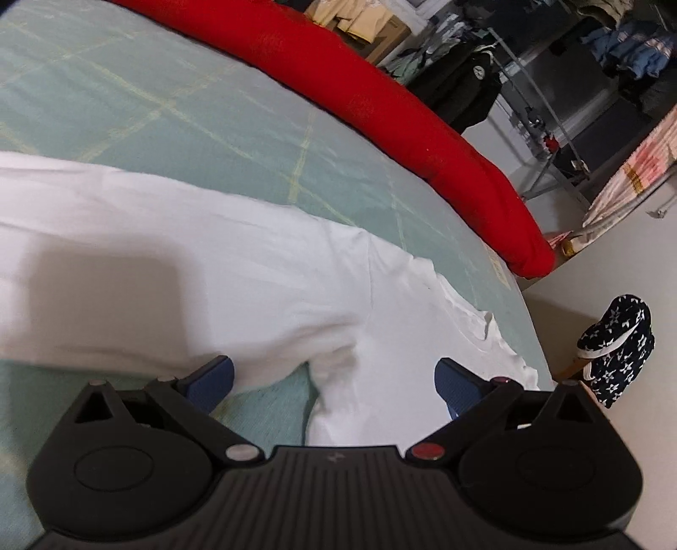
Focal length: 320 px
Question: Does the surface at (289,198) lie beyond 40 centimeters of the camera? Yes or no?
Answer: no

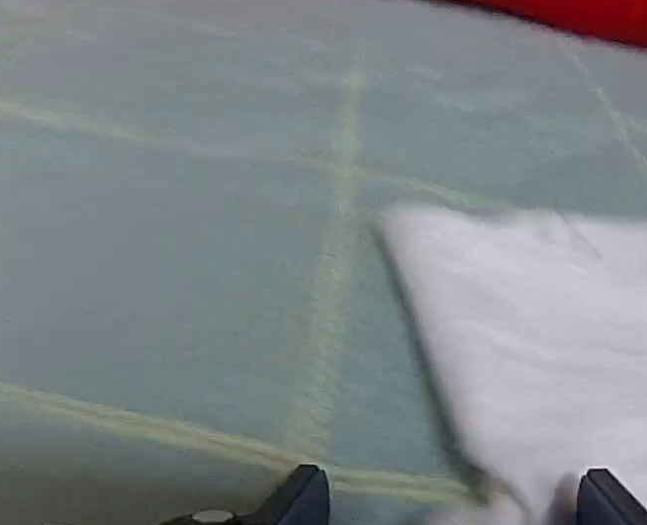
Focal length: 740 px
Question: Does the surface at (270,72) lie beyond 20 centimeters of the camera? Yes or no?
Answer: yes

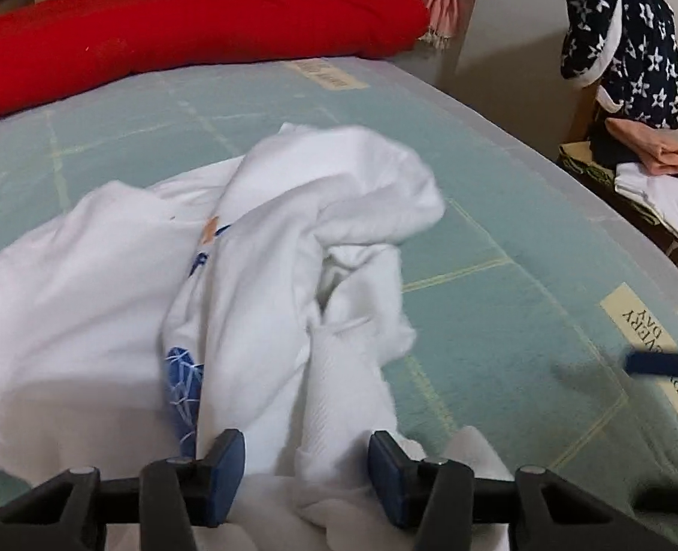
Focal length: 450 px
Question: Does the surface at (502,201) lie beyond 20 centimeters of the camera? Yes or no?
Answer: yes

